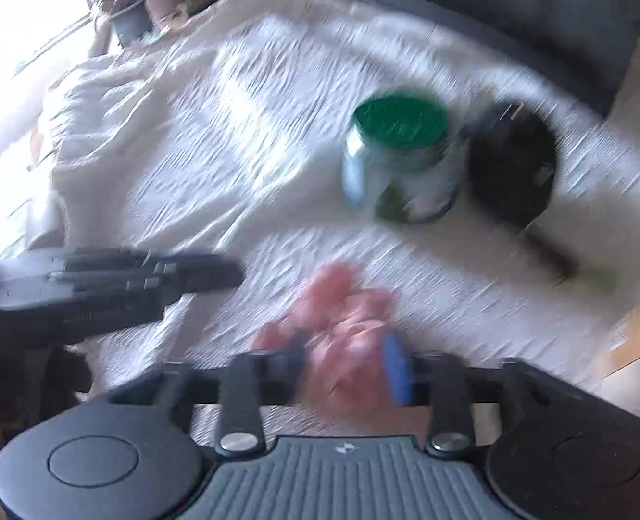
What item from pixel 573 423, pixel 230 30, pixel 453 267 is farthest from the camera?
pixel 230 30

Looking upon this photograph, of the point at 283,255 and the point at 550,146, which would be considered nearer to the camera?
the point at 550,146

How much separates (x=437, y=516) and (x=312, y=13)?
497 millimetres

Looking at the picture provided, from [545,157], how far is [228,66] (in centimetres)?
34.4

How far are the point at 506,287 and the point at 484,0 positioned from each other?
9.01 inches

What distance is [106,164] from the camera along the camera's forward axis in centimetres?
36.6

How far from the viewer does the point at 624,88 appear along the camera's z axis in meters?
0.182

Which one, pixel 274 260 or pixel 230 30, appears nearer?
pixel 274 260

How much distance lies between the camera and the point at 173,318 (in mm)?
253

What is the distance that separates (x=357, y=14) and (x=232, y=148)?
0.227 m

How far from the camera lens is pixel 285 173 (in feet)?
0.917

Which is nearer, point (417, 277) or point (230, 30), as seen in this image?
point (417, 277)

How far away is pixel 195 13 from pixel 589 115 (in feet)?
2.613

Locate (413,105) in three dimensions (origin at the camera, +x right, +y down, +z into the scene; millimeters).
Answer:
(60, -102, 211)

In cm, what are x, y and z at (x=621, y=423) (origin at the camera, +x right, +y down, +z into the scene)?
(6.0, 3.4, 4.6)

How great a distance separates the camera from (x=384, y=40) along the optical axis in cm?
31.0

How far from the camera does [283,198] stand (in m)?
0.282

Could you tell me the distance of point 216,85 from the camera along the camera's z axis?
36.1cm

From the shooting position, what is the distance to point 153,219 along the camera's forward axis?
306 mm

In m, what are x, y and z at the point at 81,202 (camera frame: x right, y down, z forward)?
(-0.268, -0.062, 0.326)

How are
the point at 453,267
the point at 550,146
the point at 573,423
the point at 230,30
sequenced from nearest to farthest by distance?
the point at 573,423, the point at 550,146, the point at 453,267, the point at 230,30

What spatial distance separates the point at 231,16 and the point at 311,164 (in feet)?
1.163

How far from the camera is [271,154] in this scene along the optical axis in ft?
0.960
